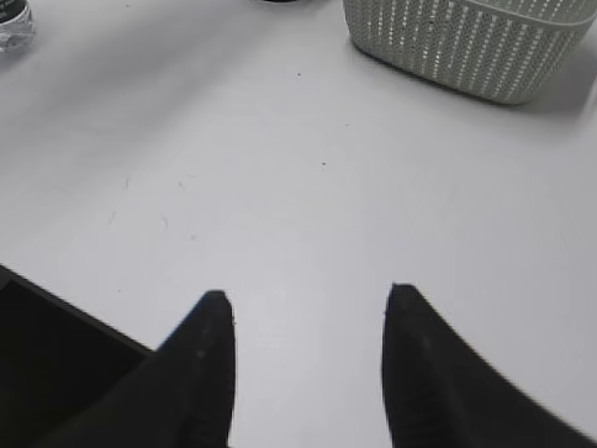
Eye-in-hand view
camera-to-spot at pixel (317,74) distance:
51.1 cm.
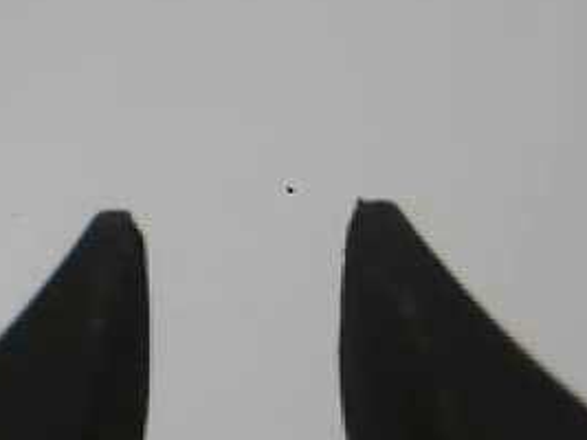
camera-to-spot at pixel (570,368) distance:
36.8 cm.
